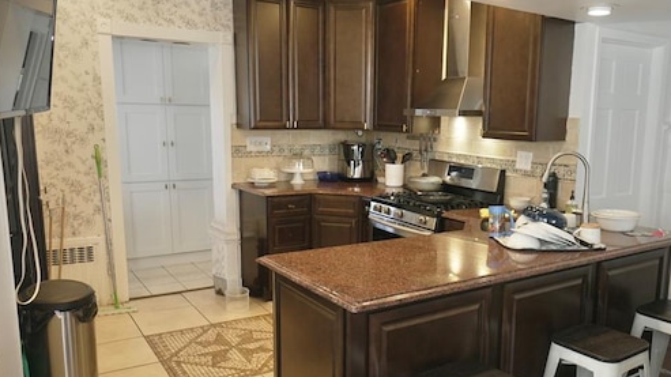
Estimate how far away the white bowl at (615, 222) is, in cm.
308.8
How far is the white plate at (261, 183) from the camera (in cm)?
477.3
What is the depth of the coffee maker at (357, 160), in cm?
514.8
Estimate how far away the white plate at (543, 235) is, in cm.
265.8
